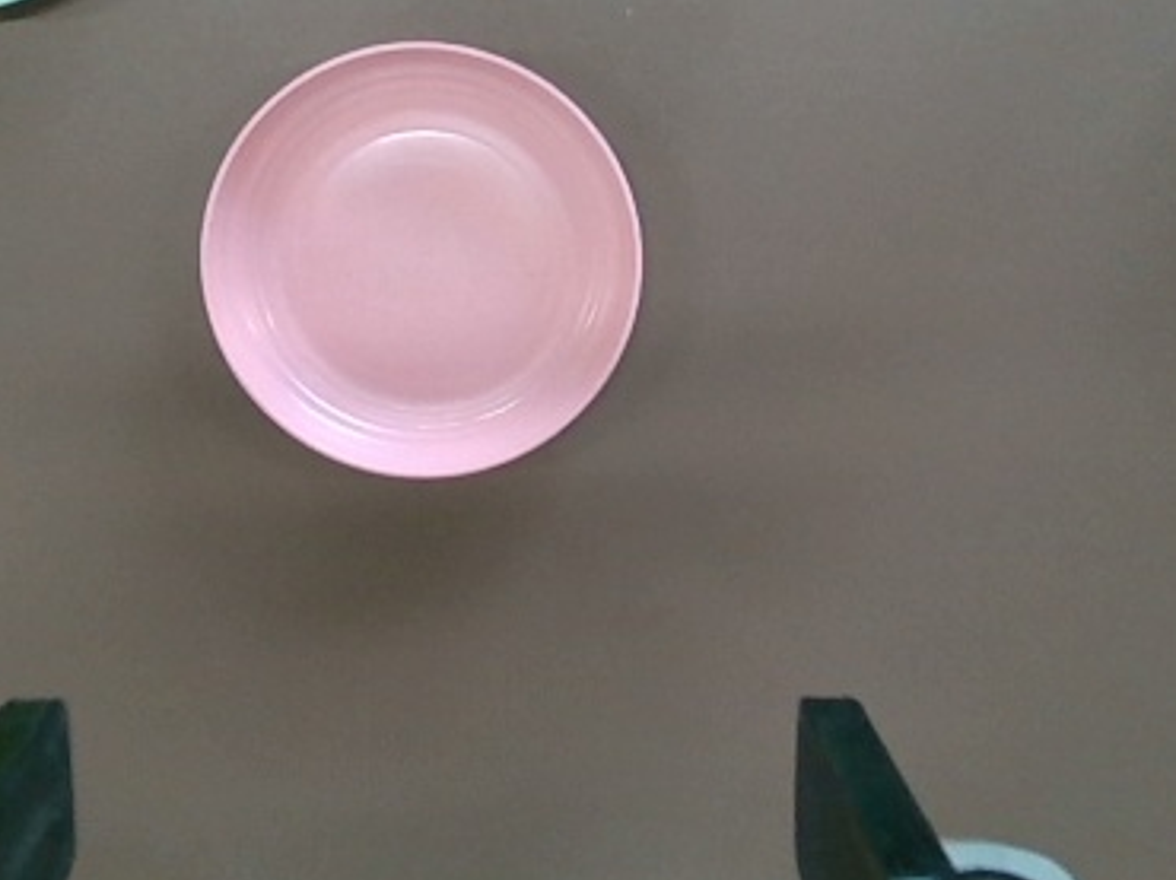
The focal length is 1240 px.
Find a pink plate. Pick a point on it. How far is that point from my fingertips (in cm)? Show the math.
Where the fingertips would meet: at (438, 727), depth ~ 16.4 cm
Pink plate: at (424, 223), depth ~ 57.1 cm
Forward = object depth - fingertip depth = 57.1 - 16.4 = 40.7 cm
Right of the fingertips ~ -3.2 cm
Down from the fingertips ~ -8.0 cm
Straight-line distance = sqrt(forward**2 + right**2 + down**2) = sqrt(40.7**2 + (-3.2)**2 + (-8.0)**2) = 41.6 cm
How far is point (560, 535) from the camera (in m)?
0.594
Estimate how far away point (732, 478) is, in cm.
59.0
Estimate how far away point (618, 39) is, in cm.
56.2
